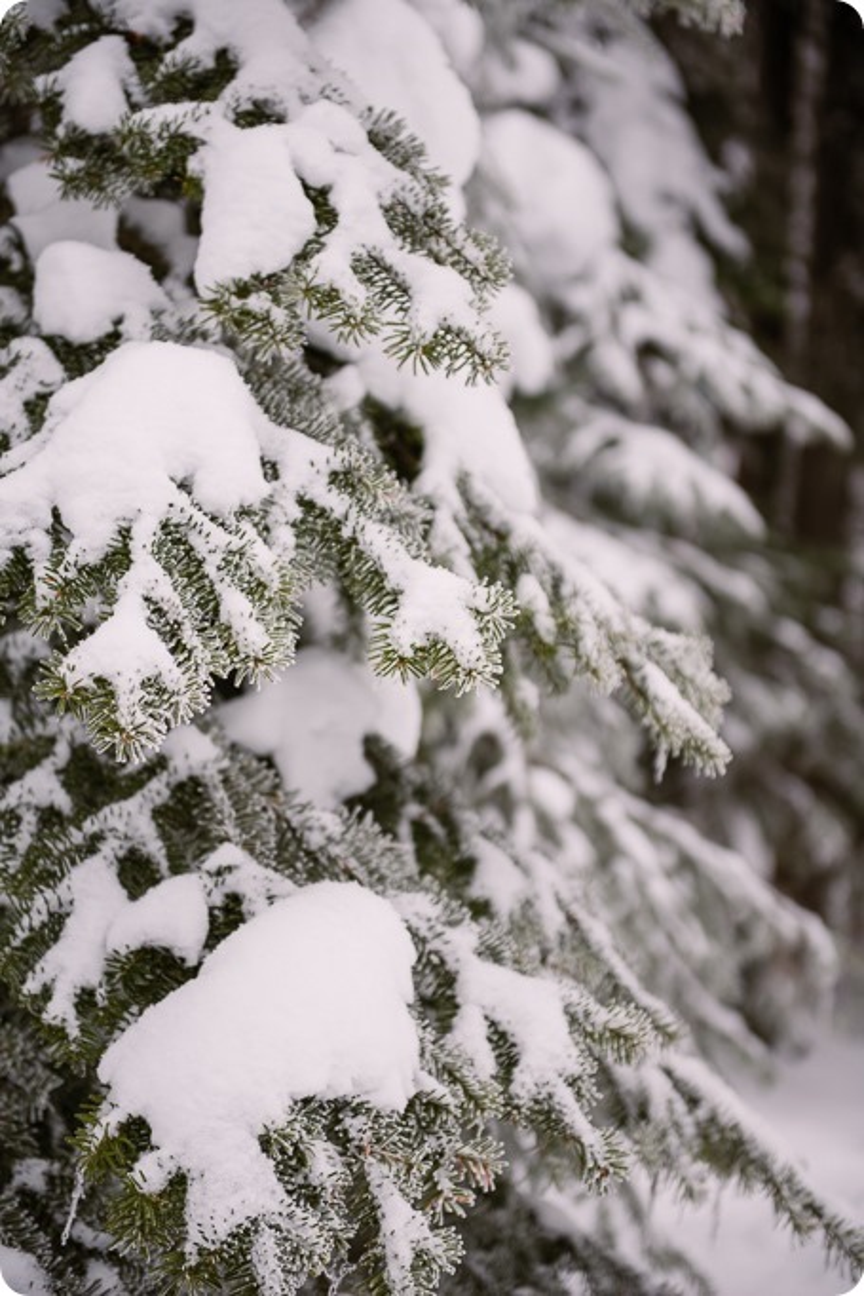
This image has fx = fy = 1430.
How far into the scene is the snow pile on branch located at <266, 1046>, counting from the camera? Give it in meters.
about 0.909 meters
